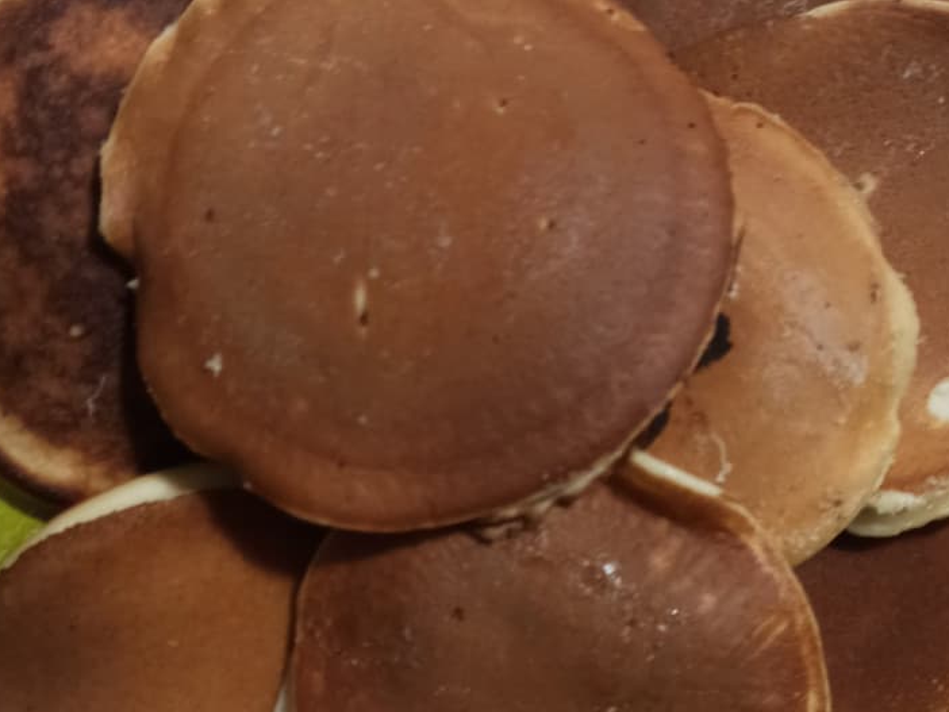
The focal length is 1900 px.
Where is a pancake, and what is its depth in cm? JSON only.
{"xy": [417, 226], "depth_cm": 30.8}
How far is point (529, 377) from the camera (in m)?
0.308
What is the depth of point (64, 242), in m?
0.341
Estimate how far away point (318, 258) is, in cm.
31.2
